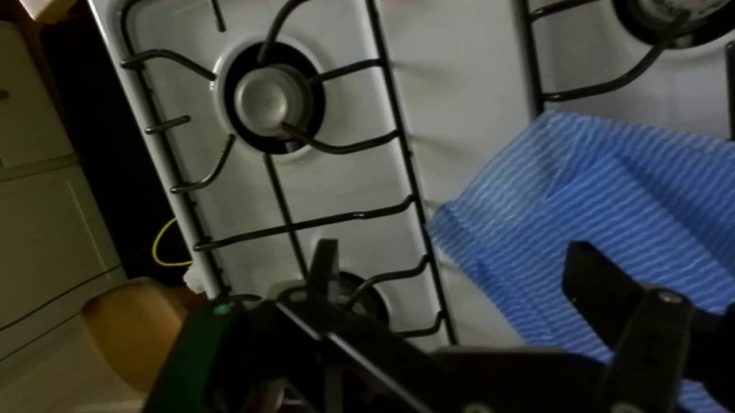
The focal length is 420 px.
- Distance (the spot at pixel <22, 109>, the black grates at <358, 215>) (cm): 172.9
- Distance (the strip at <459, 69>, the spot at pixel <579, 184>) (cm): 12.2
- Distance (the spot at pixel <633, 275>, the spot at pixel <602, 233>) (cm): 3.7
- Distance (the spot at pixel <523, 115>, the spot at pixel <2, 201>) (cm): 171.5
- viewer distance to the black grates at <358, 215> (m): 0.374
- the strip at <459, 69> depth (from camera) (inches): 12.8
